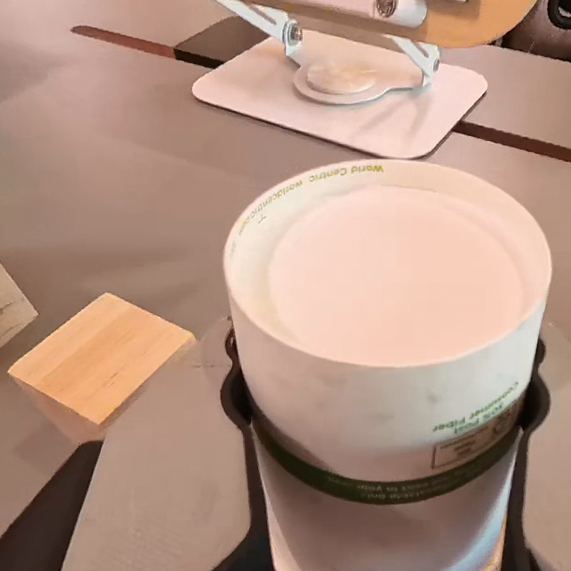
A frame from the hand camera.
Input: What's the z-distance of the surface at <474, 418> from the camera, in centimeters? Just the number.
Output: 8.6
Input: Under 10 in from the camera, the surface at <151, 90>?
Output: nope
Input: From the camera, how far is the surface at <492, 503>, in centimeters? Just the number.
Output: 10.8
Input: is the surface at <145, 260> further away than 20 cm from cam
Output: yep
